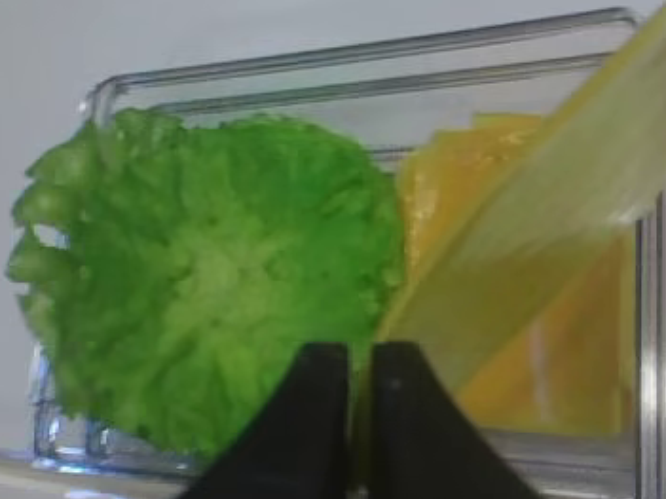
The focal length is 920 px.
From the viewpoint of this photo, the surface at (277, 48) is 38.5cm away.
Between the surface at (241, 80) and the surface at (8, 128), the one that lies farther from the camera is the surface at (8, 128).
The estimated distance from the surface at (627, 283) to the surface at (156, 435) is 15.7cm.
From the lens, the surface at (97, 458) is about 31.1cm away.
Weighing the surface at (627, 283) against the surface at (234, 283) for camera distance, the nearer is the surface at (627, 283).
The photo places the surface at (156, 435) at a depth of 29.9cm.
